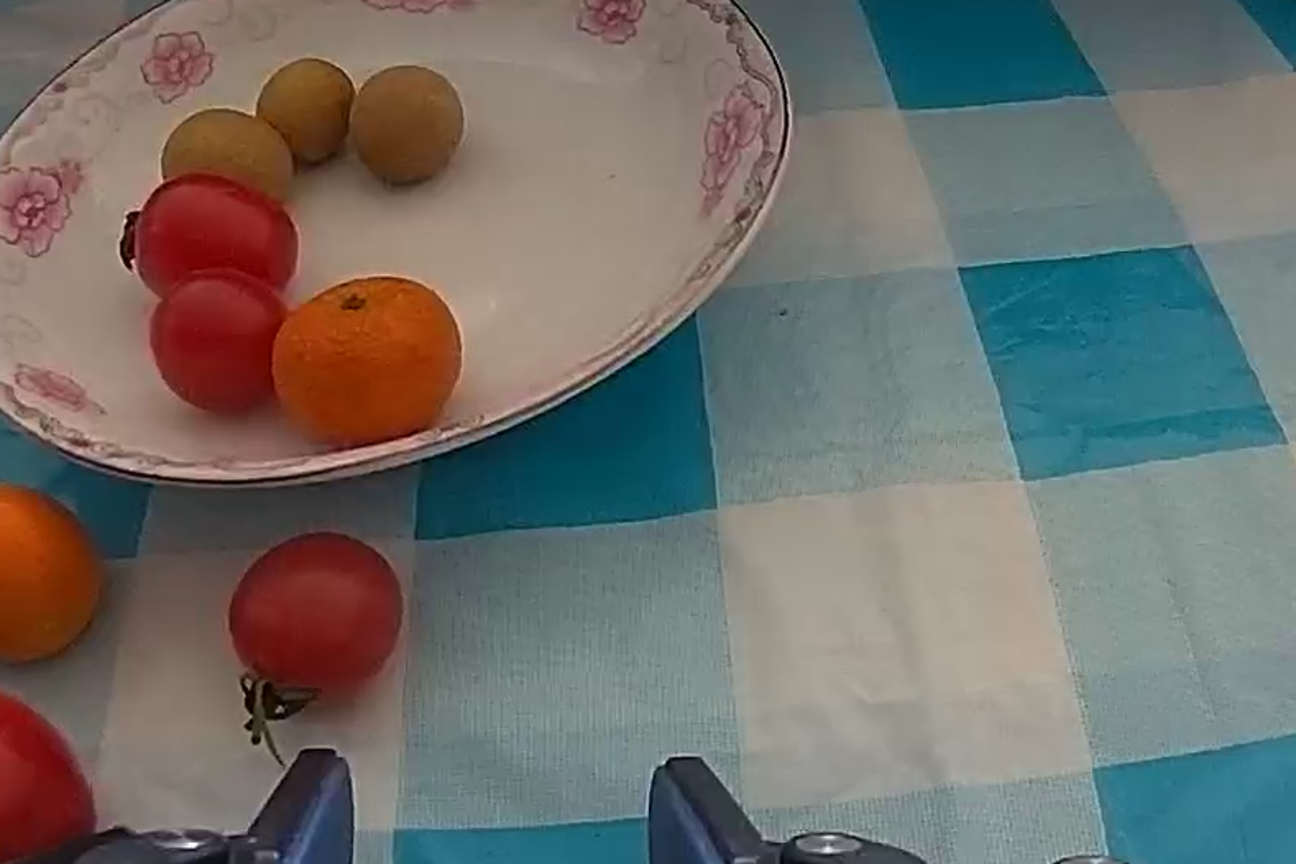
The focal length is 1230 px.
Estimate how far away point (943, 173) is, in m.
0.256
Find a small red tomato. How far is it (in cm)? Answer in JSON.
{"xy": [206, 220], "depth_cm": 23.8}
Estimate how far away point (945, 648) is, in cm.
19.0
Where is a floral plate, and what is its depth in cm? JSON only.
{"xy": [616, 170], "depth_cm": 26.1}
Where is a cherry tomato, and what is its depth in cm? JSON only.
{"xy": [316, 615], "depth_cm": 19.4}
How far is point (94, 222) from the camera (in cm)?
27.4
